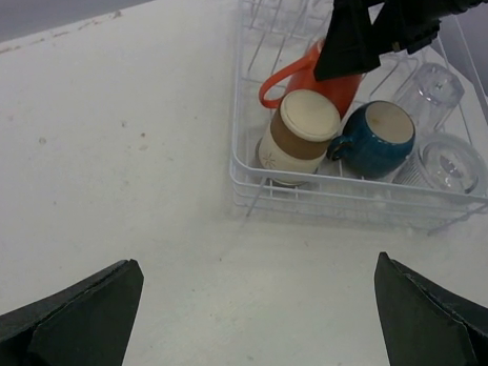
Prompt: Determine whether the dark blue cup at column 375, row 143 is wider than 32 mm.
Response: Yes.

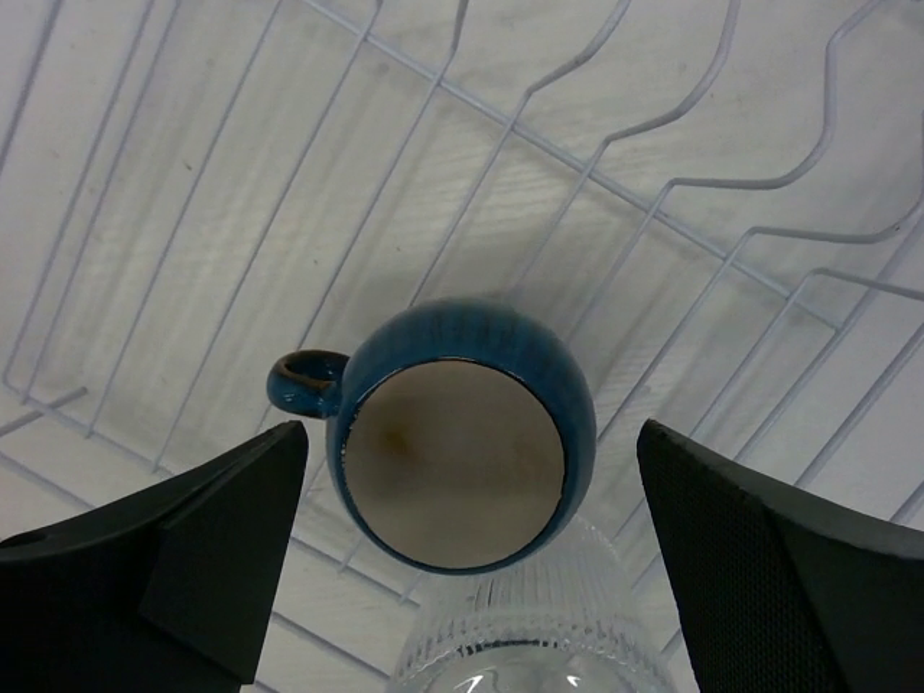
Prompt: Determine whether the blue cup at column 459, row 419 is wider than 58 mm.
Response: Yes.

